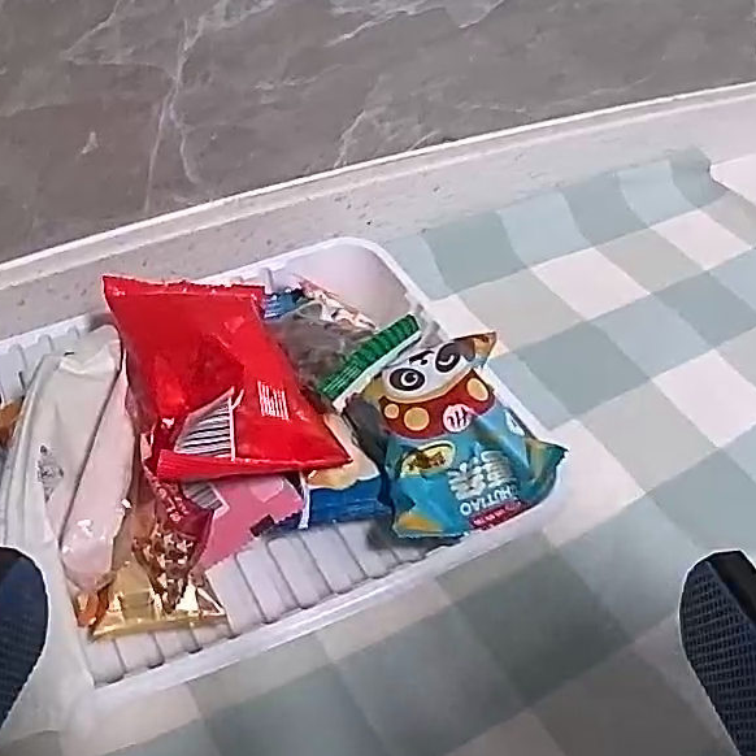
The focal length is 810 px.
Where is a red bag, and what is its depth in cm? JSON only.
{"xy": [212, 386], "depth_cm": 35.5}
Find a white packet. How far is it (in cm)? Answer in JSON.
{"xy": [75, 457], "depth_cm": 34.2}
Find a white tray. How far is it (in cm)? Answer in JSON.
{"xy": [374, 269], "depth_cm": 48.1}
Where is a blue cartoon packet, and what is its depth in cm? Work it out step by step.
Position in the image: (459, 457)
Edges: (413, 352), (491, 526)
Span in the image = √((491 - 413)² + (526 - 352)²) = 191 px
Physical span ≈ 9.0 cm
Distance = focal length · physical span / span in the image = 810 · 9.0 / 191 = 38.2 cm
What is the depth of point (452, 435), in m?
0.368
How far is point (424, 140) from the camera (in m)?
0.523
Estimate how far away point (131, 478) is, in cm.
34.0
